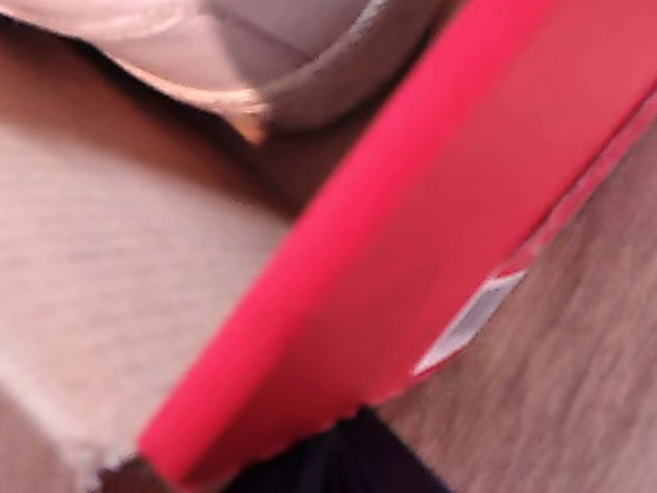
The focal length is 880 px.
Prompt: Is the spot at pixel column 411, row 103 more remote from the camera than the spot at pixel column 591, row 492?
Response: no

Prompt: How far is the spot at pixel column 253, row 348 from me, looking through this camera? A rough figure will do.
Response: about 3 inches

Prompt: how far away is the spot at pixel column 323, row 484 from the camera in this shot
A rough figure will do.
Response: about 4 inches

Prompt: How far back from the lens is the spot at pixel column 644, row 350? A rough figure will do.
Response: about 7 inches

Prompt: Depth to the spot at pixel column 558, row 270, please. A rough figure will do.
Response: about 7 inches

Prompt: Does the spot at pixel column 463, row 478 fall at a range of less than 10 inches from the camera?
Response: yes

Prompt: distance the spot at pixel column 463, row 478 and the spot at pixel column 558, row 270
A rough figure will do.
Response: about 2 inches

